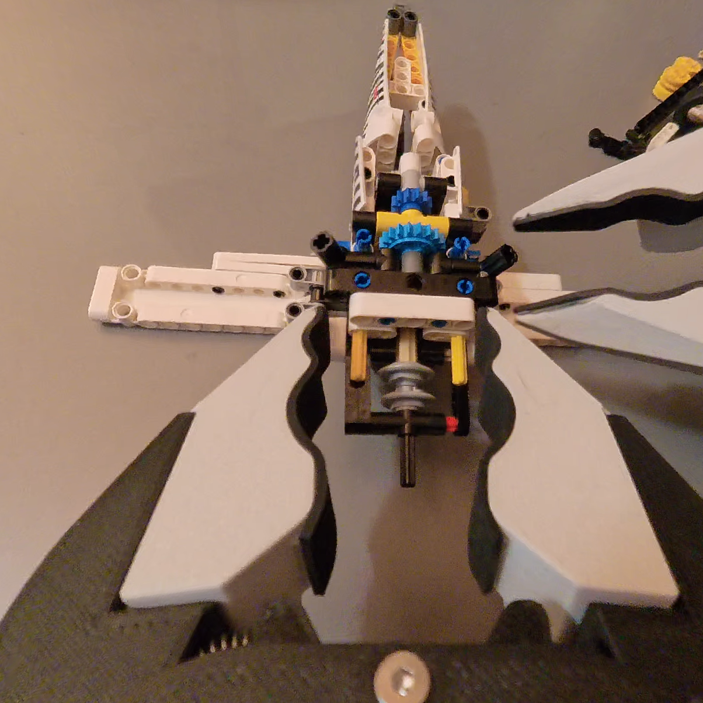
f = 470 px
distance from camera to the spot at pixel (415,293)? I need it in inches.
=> 5.6
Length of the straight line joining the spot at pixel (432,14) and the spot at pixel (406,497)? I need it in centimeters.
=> 33.9
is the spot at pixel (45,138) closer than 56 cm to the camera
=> yep
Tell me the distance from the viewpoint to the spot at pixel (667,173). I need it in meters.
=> 0.122
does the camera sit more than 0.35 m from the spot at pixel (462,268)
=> nope
